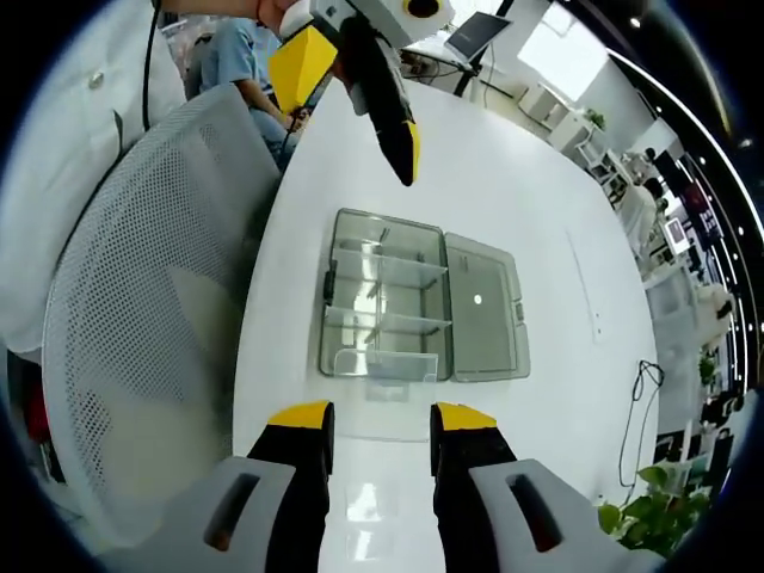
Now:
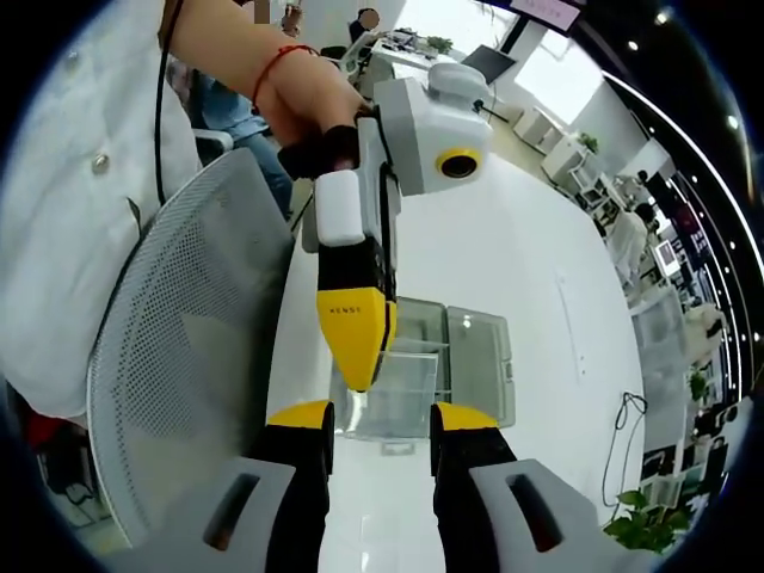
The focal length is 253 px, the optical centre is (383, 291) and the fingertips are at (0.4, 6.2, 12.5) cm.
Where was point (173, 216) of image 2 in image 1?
[155, 137]
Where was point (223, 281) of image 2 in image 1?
[202, 215]
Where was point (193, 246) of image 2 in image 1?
[173, 171]
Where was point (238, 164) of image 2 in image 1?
[222, 95]
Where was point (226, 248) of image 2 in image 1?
[207, 181]
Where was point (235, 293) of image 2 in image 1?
[214, 233]
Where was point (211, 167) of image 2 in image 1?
[196, 99]
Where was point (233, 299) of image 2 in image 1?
[211, 239]
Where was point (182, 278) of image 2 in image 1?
[157, 204]
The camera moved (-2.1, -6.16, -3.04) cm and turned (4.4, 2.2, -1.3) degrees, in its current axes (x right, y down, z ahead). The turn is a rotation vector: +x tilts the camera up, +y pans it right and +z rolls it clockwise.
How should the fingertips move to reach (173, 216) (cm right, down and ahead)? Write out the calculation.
Match in image 1: (155, 137)
Lens distortion: too large to triangulate
Depth by eye ≈ 14.8 cm
Right of the camera ≈ -17.2 cm
Down from the camera ≈ -6.2 cm
From the fingertips = (right, down, depth) − fingertips = (-17.2, -6.2, 14.8) − (0.4, 6.2, 12.5) = (-17.6, -12.4, 2.3) cm
If I closed now, would that point be between the fingertips? no
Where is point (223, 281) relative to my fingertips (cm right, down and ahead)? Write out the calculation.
Match in image 1: (202, 215)
Lens distortion: too large to triangulate
Depth by eye ≈ 21.7 cm
Right of the camera ≈ -15.9 cm
Down from the camera ≈ -1.1 cm
From the fingertips = (right, down, depth) − fingertips = (-15.9, -1.1, 21.7) − (0.4, 6.2, 12.5) = (-16.3, -7.3, 9.2) cm
If I closed now, would that point be between the fingertips? no
